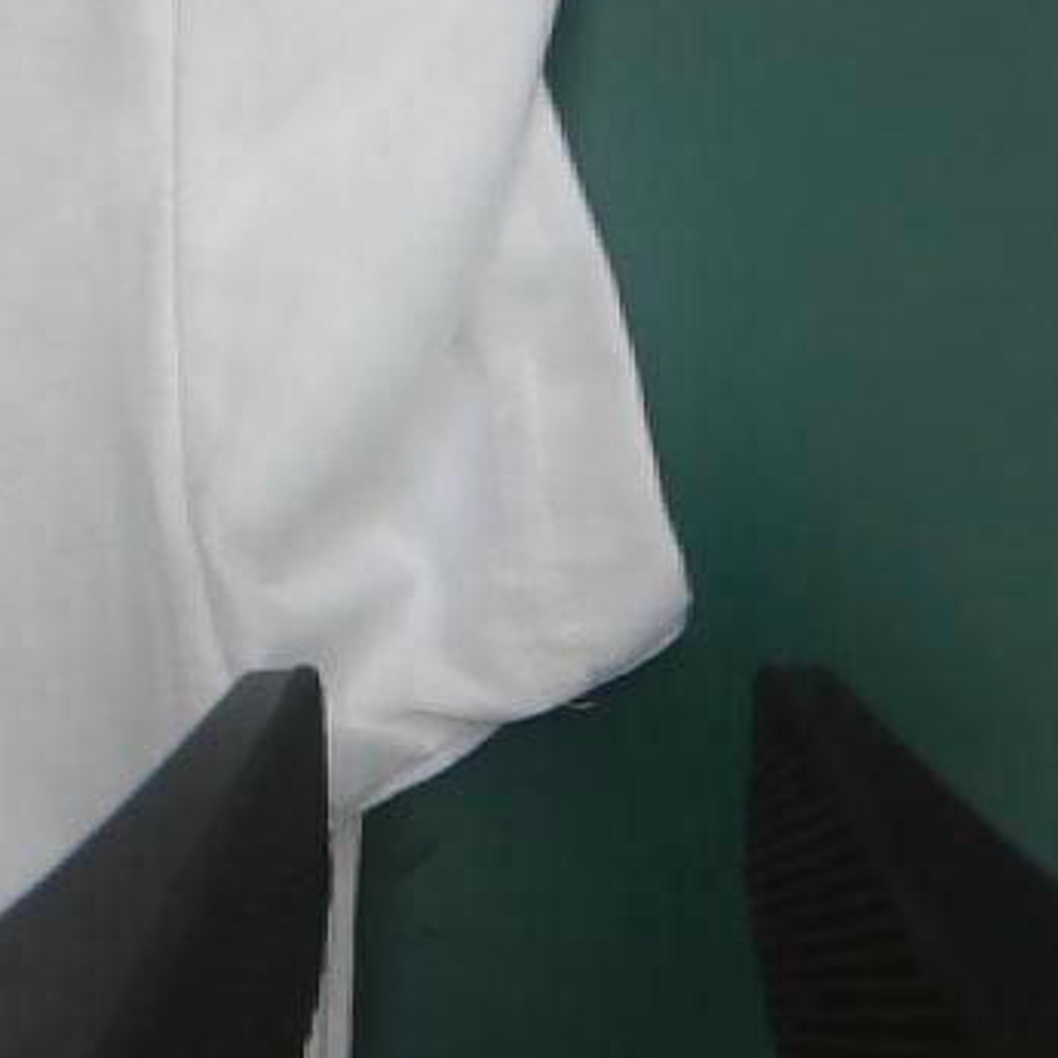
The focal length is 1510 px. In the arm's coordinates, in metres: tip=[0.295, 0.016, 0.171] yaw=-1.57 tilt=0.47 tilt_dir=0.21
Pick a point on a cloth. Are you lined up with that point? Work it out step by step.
Cloth: pixel (72, 295)
Where the gripper would land: (579, 681)
Error right in the picture: about -0.071 m
Error up in the picture: about 0.051 m
Picture right, in the arm's axes = (cos(yaw), sin(yaw)) = (cos(-1.57), sin(-1.57)) = (0.001, -1.000)
Picture up, in the arm's axes = (-sin(yaw), cos(yaw)) = (1.000, 0.001)
Move = error right * picture right + error up * picture up = -0.071 * (0.001, -1.000) + 0.051 * (1.000, 0.001) = (0.051, 0.071) m
New position = tip + move = (0.295, 0.016) + (0.051, 0.071) = (0.346, 0.087) m
Distance to move = sqrt(0.051^2 + 0.071^2) = 0.087 m
Lined up (within 0.02 m)? 0.087 >= 0.02, so no
